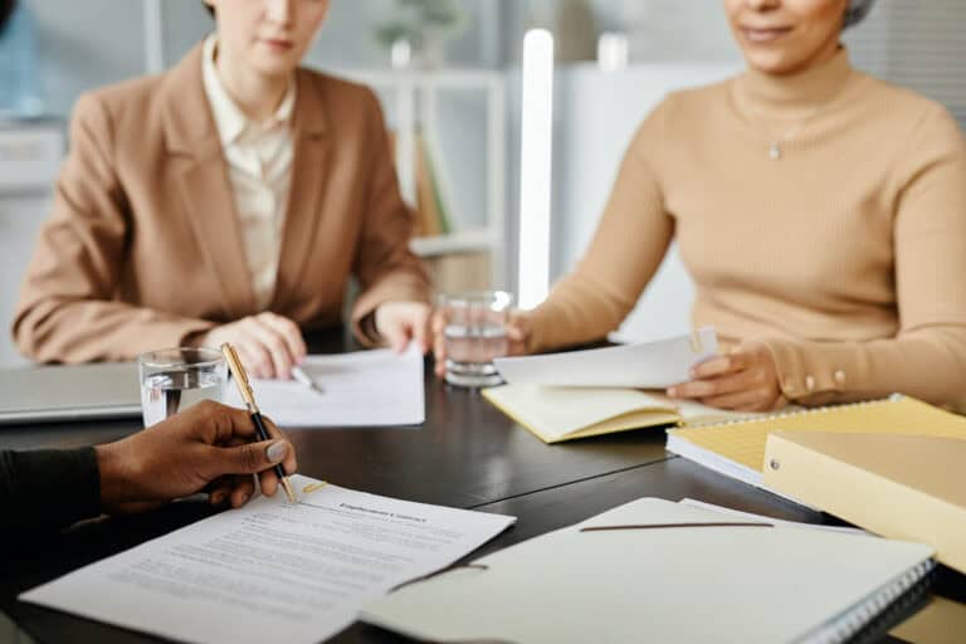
1. camera to the black and gold pen near (254, 410) distance pls
about 1.23 meters
2. camera to the glass of water near (474, 336) distance pls
about 1.59 meters
3. camera to the surface at (244, 201) distance pls
about 1.86 meters
4. camera to the white document near (614, 365) distance pls
about 1.45 meters
5. camera to the surface at (234, 276) distance pls
about 1.82 meters
6. camera to the surface at (147, 549) distance pls
about 1.13 meters
7. Can you tell how far the surface at (718, 232) is from the camera?
about 1.77 meters
